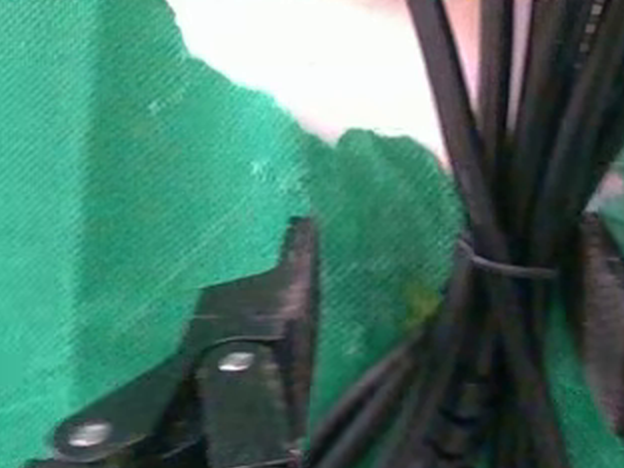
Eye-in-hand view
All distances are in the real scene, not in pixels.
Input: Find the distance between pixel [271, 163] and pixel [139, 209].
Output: 3.1 cm.
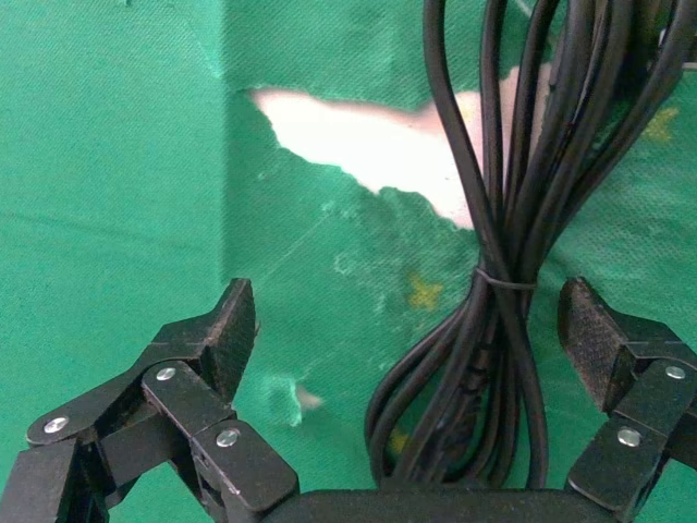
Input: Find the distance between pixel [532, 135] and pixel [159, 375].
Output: 11.3 cm.
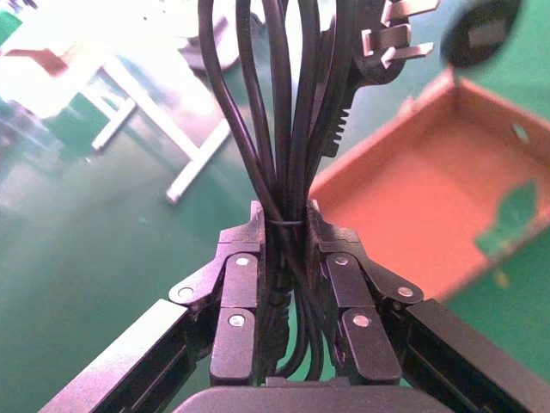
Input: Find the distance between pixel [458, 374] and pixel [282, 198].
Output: 8.3 cm.
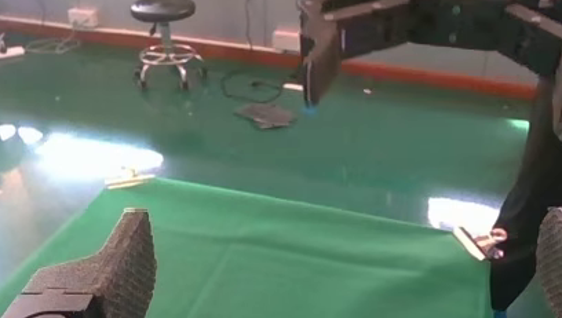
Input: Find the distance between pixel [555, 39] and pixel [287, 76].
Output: 341.7 cm.
